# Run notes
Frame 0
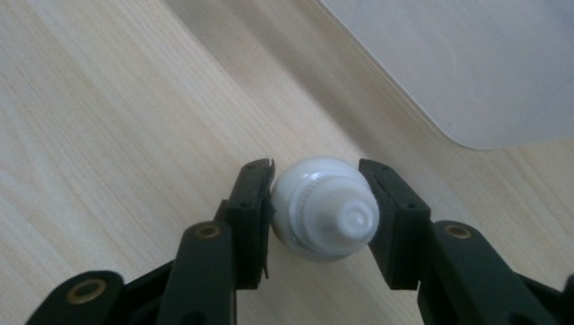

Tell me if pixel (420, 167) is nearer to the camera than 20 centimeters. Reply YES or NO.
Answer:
YES
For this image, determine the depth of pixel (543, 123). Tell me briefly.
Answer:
14.3 centimeters.
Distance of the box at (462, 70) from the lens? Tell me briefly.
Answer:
Approximately 14.3 centimeters.
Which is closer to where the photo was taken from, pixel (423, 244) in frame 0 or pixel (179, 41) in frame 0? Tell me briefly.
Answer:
Pixel (423, 244) in frame 0 is closer to the camera.
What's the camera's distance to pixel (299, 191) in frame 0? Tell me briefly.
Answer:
The camera is 7.8 centimeters from pixel (299, 191) in frame 0.
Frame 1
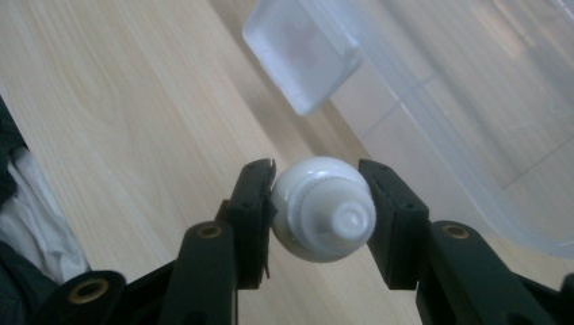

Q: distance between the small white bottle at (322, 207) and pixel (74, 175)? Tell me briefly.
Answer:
Just about 22.2 centimeters.
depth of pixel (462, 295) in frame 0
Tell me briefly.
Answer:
Pixel (462, 295) in frame 0 sits about 5.2 centimeters away.
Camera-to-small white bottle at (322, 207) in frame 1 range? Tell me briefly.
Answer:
Depth: 7.1 centimeters.
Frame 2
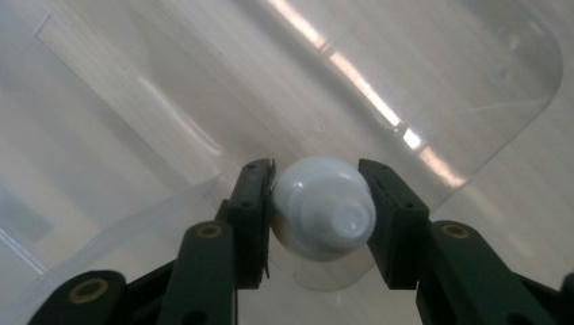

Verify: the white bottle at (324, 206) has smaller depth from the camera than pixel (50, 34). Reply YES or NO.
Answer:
YES
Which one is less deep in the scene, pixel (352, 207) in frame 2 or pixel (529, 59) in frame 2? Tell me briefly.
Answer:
Pixel (352, 207) in frame 2, I think.
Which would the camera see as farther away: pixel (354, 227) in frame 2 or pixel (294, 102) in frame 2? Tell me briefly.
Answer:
That's pixel (294, 102) in frame 2.
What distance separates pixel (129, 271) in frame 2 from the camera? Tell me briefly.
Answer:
Around 16.9 centimeters.
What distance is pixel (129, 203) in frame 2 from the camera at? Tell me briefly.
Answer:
It's about 16.4 centimeters away.
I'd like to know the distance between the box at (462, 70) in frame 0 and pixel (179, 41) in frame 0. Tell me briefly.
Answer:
approx 13.6 centimeters
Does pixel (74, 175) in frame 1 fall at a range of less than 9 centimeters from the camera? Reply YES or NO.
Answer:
NO
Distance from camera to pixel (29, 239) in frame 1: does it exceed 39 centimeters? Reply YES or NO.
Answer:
NO
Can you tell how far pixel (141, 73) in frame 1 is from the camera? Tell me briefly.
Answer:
23.2 centimeters or so.
